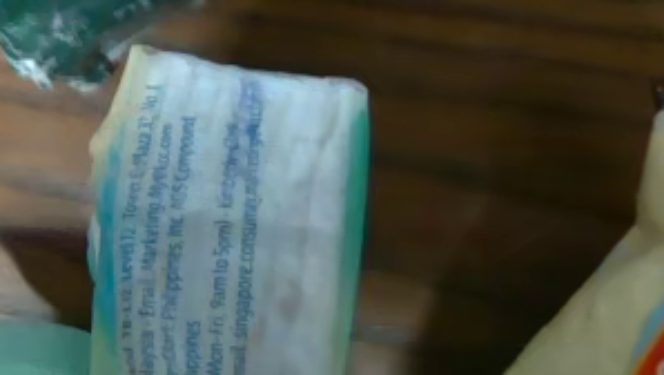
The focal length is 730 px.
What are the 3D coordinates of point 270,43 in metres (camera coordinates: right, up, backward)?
(-0.011, 0.024, -0.122)

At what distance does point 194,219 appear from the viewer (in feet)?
0.222

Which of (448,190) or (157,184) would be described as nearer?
(157,184)

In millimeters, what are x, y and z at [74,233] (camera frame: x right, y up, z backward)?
(-46, -8, -123)

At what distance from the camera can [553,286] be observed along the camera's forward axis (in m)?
0.128

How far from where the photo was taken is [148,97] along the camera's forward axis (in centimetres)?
7.1

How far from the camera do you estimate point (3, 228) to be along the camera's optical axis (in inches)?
4.81

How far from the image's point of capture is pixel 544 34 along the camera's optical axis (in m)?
0.124

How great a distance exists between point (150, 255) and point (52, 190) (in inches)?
2.52

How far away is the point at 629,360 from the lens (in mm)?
97

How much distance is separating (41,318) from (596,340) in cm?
8.8

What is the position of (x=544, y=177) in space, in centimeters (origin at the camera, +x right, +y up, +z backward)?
(3.4, 0.2, -12.6)

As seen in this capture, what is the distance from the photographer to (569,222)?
0.127m

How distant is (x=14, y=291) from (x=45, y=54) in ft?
0.159

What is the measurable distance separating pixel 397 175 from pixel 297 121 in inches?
2.17

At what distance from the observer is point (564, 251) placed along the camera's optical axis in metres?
0.127

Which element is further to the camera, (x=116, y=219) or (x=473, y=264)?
(x=473, y=264)

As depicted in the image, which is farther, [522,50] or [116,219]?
[522,50]

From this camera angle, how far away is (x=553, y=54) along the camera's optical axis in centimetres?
12.5
